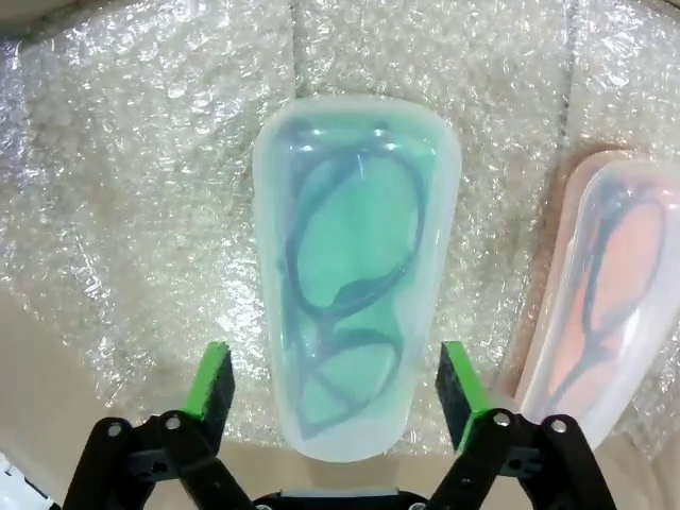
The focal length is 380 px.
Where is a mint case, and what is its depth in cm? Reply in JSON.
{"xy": [356, 276], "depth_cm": 14.0}
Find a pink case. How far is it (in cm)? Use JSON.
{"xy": [600, 288], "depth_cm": 12.3}
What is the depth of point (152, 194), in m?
0.140
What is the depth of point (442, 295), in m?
0.154
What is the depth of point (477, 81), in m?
0.111
